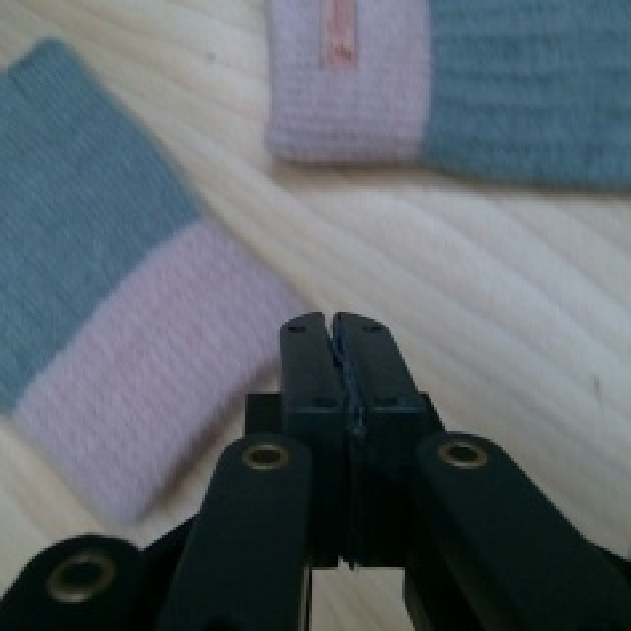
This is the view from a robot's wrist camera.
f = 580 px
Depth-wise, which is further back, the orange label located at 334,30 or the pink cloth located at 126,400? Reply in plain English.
Of the pair the orange label located at 334,30 and the pink cloth located at 126,400, the one farther out is the orange label.
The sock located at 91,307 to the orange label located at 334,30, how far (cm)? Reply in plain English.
Taking depth into account, the sock located at 91,307 and the orange label located at 334,30 are 11.9 cm apart.
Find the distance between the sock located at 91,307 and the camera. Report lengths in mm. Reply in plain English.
The range from the camera to the sock located at 91,307 is 174 mm.
